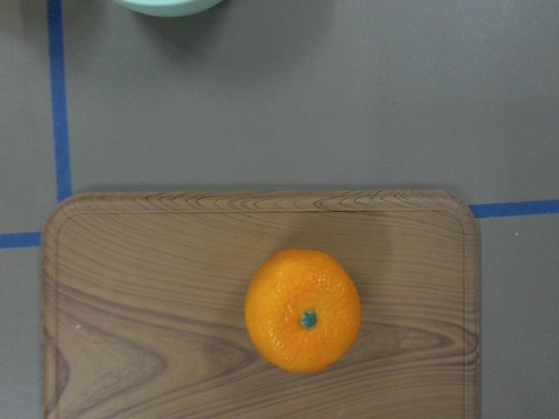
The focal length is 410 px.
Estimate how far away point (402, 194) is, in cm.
28.5
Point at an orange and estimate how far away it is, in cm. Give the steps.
Location: (303, 309)
Opposite edges: (264, 264), (339, 357)
Apparent size = sqrt((339 - 264)**2 + (357 - 264)**2) = 119 px
Real size ~ 6.8 cm
Distance from the camera = focal length * real size / apparent size = 410 * 6.8 / 119 = 23.4 cm
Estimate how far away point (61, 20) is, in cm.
28.5
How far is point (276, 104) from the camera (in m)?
0.291
